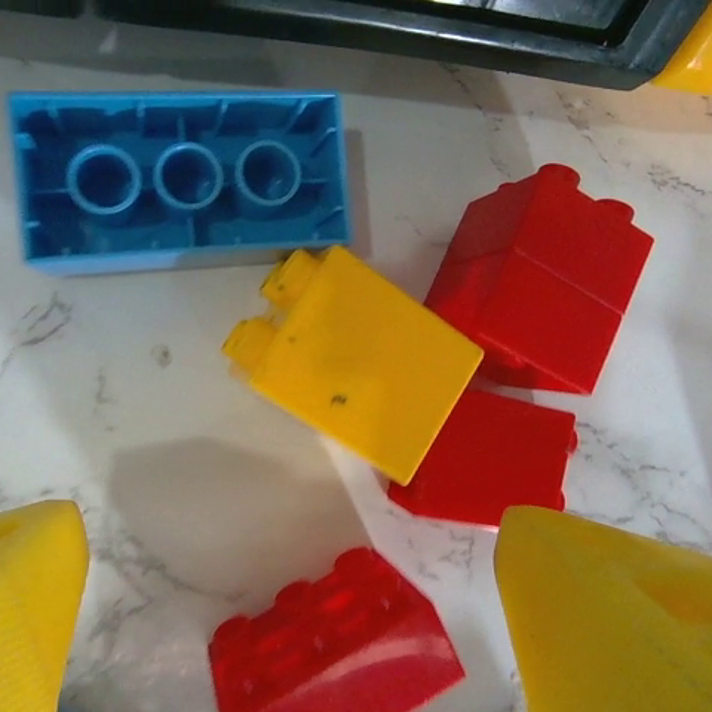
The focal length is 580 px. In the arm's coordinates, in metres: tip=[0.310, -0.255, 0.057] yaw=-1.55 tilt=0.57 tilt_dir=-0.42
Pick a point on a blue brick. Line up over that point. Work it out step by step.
Blue brick: pixel (137, 181)
Spot straight below the gripper: (242, 476)
Gap right in the picture ≈ -0.025 m
Gap up in the picture ≈ 0.062 m
Picture right, in the arm's axes = (cos(yaw), sin(yaw)) = (cos(-1.55), sin(-1.55)) = (0.021, -1.000)
Picture up, in the arm's axes = (-sin(yaw), cos(yaw)) = (1.000, 0.021)
Move = gap right * picture right + gap up * picture up = -0.025 * (0.021, -1.000) + 0.062 * (1.000, 0.021) = (0.061, 0.026) m
New position = tip + move = (0.310, -0.255) + (0.061, 0.026) = (0.371, -0.229) m
Length of the move = sqrt(0.061^2 + 0.026^2) = 0.066 m
Lined up before moving (within 0.02 m)? 0.066 >= 0.02, so no
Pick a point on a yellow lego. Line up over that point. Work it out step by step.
Yellow lego: pixel (349, 355)
Spot straight below the gripper: (242, 476)
Gap right in the picture ≈ 0.015 m
Gap up in the picture ≈ 0.029 m
Picture right, in the arm's axes = (cos(yaw), sin(yaw)) = (cos(-1.55), sin(-1.55)) = (0.021, -1.000)
Picture up, in the arm's axes = (-sin(yaw), cos(yaw)) = (1.000, 0.021)
Move = gap right * picture right + gap up * picture up = 0.015 * (0.021, -1.000) + 0.029 * (1.000, 0.021) = (0.029, -0.014) m
New position = tip + move = (0.310, -0.255) + (0.029, -0.014) = (0.339, -0.269) m
Length of the move = sqrt(0.029^2 + (-0.014)^2) = 0.032 m
Lined up before moving (within 0.02 m)? 0.032 >= 0.02, so no
